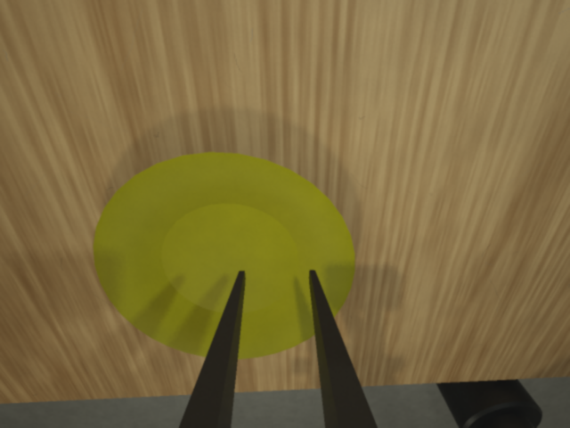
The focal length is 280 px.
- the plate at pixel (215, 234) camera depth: 20.8 centimetres
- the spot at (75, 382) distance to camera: 28.7 centimetres
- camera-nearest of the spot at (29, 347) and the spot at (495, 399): the spot at (29, 347)
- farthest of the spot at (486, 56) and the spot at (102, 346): the spot at (102, 346)
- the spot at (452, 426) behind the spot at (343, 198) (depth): 154.4 centimetres
